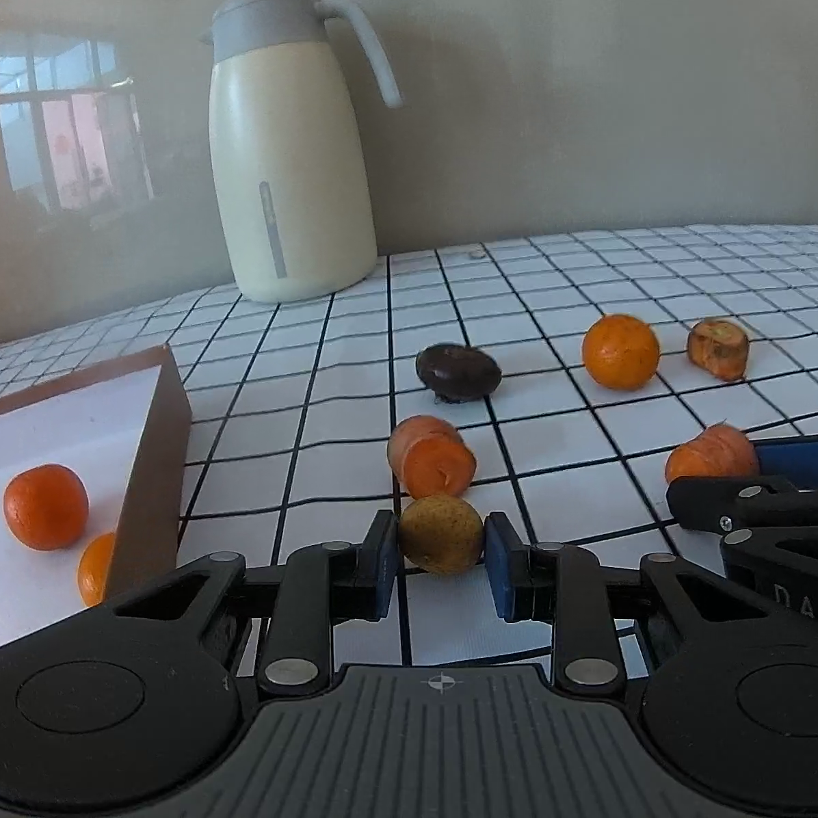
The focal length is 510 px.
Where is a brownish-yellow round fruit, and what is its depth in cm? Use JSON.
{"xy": [440, 532], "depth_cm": 14.1}
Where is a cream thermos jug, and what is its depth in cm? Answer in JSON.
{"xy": [292, 192], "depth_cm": 36.0}
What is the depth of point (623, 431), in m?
0.219
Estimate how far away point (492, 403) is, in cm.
25.1
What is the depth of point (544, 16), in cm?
40.0
